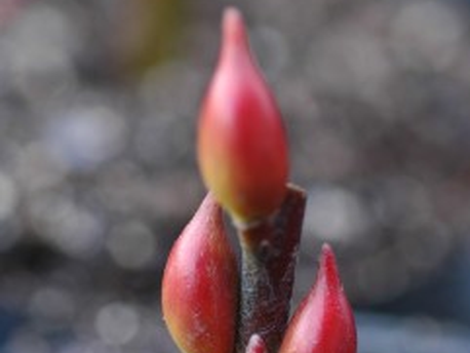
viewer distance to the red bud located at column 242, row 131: 11.1 cm
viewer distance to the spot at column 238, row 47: 11.1 cm
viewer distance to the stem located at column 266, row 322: 12.6 cm
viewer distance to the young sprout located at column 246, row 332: 12.6 cm
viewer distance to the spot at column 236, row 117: 11.1 cm
